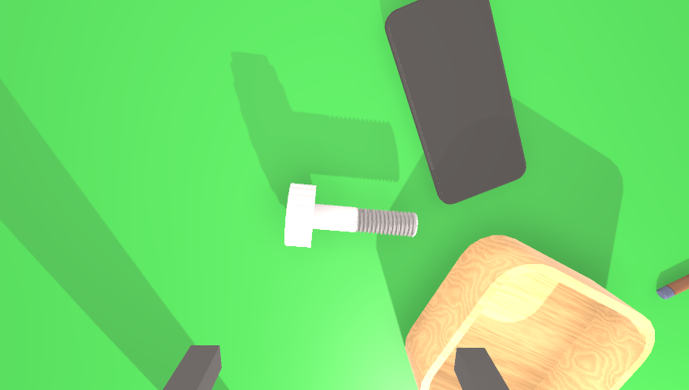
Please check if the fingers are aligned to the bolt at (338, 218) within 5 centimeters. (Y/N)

Y.

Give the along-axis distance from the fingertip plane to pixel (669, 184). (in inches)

Approx. 6.2 inches.

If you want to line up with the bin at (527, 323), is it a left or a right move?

Right.

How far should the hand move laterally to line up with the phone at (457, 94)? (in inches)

3.5 inches right.

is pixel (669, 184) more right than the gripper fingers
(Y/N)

Y.

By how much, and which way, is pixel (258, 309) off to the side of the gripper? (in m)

0.075 meters left.

